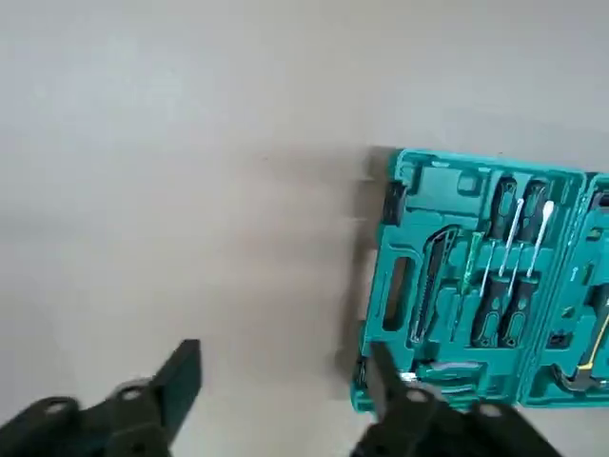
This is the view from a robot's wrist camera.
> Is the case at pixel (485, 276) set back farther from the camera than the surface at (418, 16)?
yes
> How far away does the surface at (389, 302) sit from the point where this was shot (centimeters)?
The camera is separated from the surface at (389, 302) by 47.0 cm.
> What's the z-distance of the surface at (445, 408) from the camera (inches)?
The surface at (445, 408) is at a depth of 4.1 in.
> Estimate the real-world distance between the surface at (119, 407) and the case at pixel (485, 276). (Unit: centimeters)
Between the surface at (119, 407) and the case at pixel (485, 276), the distance is 47.7 cm.
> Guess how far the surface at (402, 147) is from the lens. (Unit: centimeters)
The estimated depth of the surface at (402, 147) from the camera is 44.3 cm.
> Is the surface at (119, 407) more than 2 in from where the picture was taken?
yes
